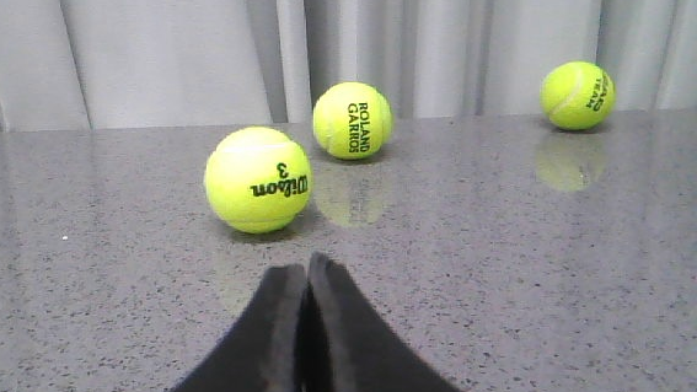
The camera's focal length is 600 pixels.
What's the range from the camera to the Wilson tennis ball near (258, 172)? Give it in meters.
About 0.356 m.
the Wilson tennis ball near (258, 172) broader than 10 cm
No.
